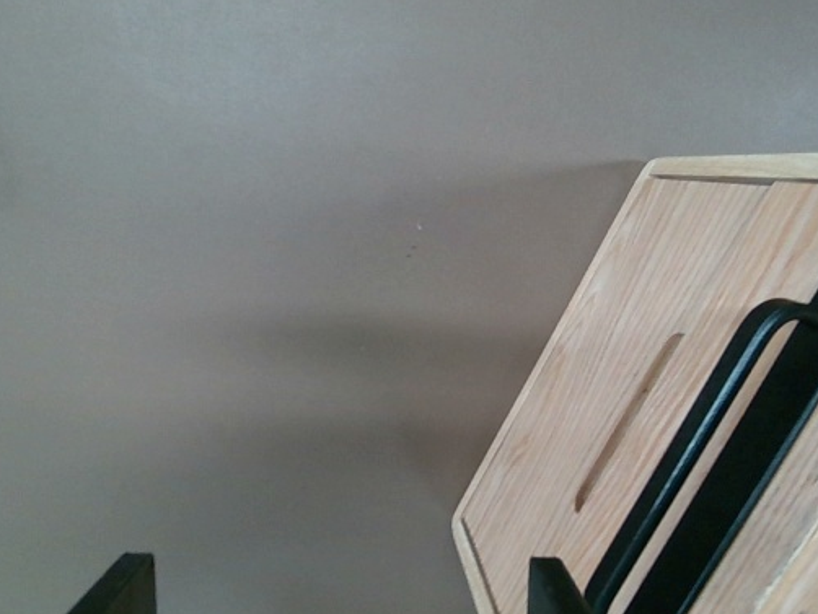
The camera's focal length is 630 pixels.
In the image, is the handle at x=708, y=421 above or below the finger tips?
The handle at x=708, y=421 appears above the finger tips in the image.
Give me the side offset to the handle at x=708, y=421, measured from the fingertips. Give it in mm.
Probably 141 millimetres to the right.
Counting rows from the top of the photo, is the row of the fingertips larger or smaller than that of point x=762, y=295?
The row number is larger for the fingertips.
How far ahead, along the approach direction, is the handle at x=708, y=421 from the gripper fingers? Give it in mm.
Roughly 86 millimetres.
